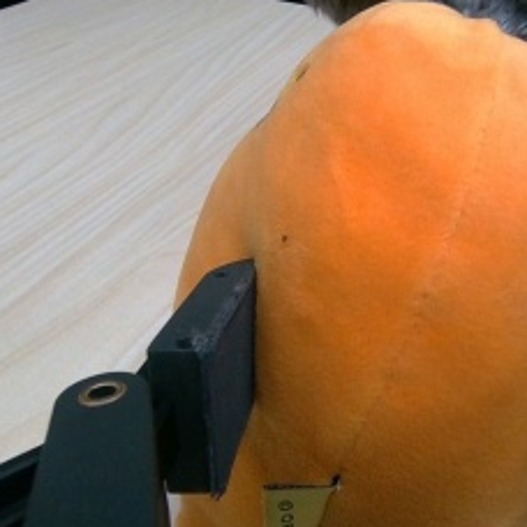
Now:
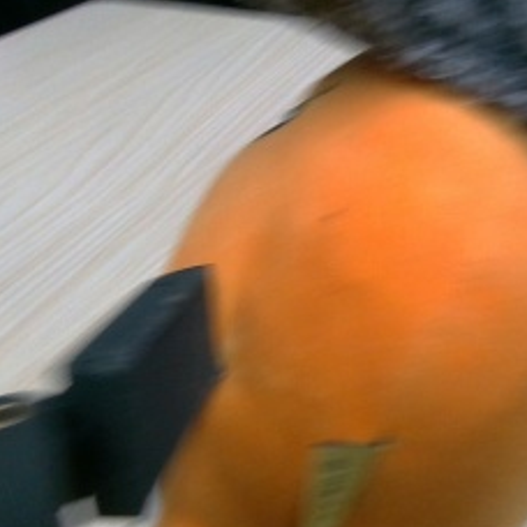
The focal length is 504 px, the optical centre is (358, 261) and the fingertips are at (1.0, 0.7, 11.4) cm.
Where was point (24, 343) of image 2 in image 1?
[50, 296]
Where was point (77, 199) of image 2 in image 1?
[99, 163]
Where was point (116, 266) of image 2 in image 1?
[140, 228]
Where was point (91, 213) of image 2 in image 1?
[113, 177]
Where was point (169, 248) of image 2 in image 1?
[192, 218]
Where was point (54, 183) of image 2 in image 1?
[75, 146]
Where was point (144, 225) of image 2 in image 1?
[166, 190]
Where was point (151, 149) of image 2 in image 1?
[171, 118]
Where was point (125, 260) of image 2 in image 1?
[149, 222]
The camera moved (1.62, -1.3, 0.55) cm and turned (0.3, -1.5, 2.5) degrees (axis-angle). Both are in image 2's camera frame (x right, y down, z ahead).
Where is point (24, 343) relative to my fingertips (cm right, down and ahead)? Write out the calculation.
Match in image 1: (50, 296)
Lens distortion: small
Without the rotation = (50, 296) rotated by (-0.3, 1.5, -2.5) degrees = (70, 311)
Parallax in x = 70 - 24 = 46 px
Pixels from centre = 70 - 358 = -288 px
Depth = (focal length * move right - pixels from centre * move ahead) / parallax = (504 * 1.62 - (-288) * 0.55) / 46 = (816.48 - (-158.4)) / 46 = 974.88 / 46 = 21.2 cm
Right of the camera ~ -14.2 cm
Down from the camera ~ 3.5 cm
From the fingertips = (right, down, depth) - fingertips = (-14.2, 3.5, 21.2) - (1.0, 0.7, 11.4) = (-15.2, 2.8, 9.8) cm
Between the fingers? no
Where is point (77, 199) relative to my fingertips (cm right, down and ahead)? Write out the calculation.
Match in image 1: (99, 163)
Lens distortion: small
Without the rotation = (99, 163) rotated by (-0.3, 1.5, -2.5) degrees = (112, 178)
Parallax in x = 112 - 77 = 35 px
Pixels from centre = 112 - 358 = -246 px
Depth = (focal length * move right - pixels from centre * move ahead) / parallax = (504 * 1.62 - (-246) * 0.55) / 35 = (816.48 - (-135.3)) / 35 = 951.78 / 35 = 27.2 cm
Right of the camera = (x - centre x) * depth / focal length = (77 - 358) * 27.2 / 504 = -15.2 cm
Down from the camera = (y - centre y) * depth / focal length = (199 - 261) * 27.2 / 504 = -3.3 cm
From the fingertips = (right, down, depth) - fingertips = (-15.2, -3.3, 27.2) - (1.0, 0.7, 11.4) = (-16.2, -4.0, 15.8) cm
Between the fingers? no
